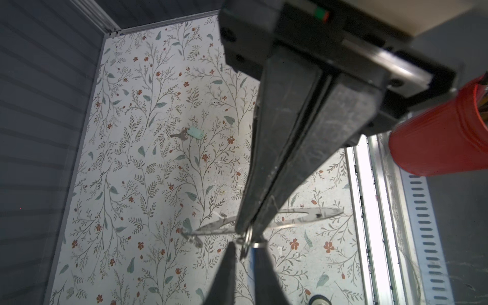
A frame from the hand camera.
Which horizontal direction in the camera image points from the mint-tagged key at 194,133 toward the red cup at 435,132: right or left?
1. left 2. right
2
If the robot exchanged the positions of the mint-tagged key at 194,133 and the red cup at 435,132, would the mint-tagged key at 194,133 appear on the right or left of the red cup at 435,132?
1. left 2. right
2
If the mint-tagged key at 194,133 were perfectly sharp in this shot, would any blur on the red cup at 435,132 come from it being behind the focus or in front of the focus?
1. behind the focus 2. in front of the focus
2
In a depth image where larger numbers mean farther from the camera, which would have the larger value, the red cup at 435,132 or the mint-tagged key at 194,133?
1. the red cup 2. the mint-tagged key
2
